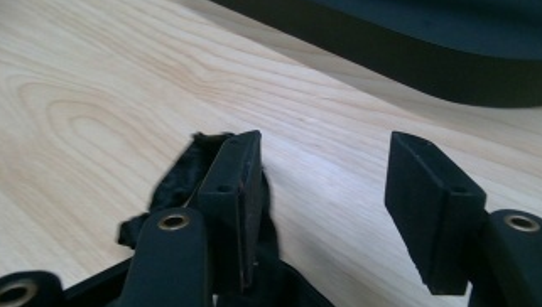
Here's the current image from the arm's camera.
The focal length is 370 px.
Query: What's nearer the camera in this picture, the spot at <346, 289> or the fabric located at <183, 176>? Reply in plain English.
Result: Looks like the spot at <346, 289>.
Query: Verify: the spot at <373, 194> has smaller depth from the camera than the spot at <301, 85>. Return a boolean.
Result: true
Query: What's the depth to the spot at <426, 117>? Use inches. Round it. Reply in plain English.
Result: It's about 6 in away.
